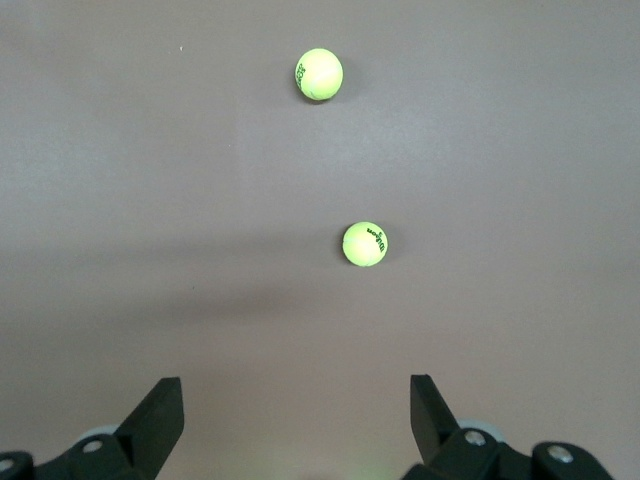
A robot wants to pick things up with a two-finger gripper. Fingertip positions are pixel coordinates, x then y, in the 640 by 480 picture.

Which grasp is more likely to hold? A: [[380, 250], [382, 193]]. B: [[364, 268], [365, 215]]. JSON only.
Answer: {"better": "B", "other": "finger_hits_object"}

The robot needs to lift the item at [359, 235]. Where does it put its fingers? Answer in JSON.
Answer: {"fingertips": [[341, 260], [386, 225]]}

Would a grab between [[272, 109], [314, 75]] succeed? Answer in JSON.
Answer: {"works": false, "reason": "finger_hits_object"}

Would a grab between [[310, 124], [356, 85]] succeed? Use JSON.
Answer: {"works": false, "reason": "misses"}

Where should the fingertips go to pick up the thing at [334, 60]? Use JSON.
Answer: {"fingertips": [[289, 74], [349, 78]]}

